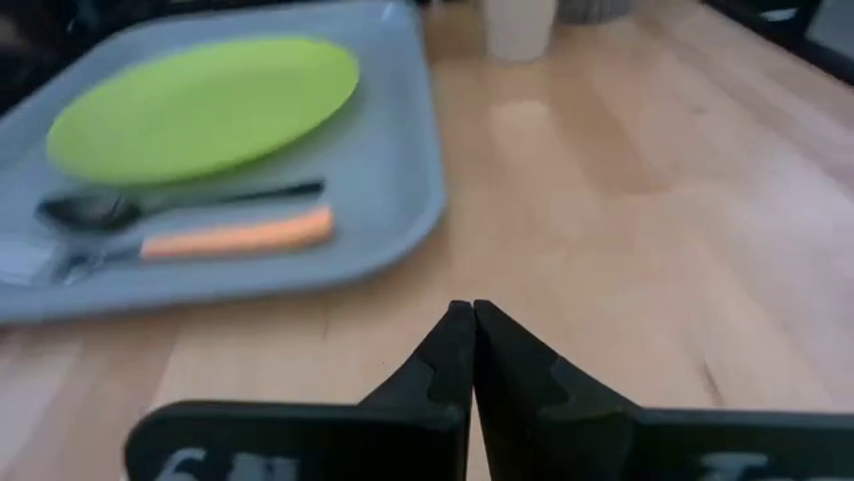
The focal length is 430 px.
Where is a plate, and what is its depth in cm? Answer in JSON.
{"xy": [207, 103], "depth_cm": 39.7}
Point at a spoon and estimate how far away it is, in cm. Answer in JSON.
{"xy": [150, 207], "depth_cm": 29.3}
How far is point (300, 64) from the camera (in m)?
0.43
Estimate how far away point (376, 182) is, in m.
0.31
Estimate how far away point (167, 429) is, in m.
0.04
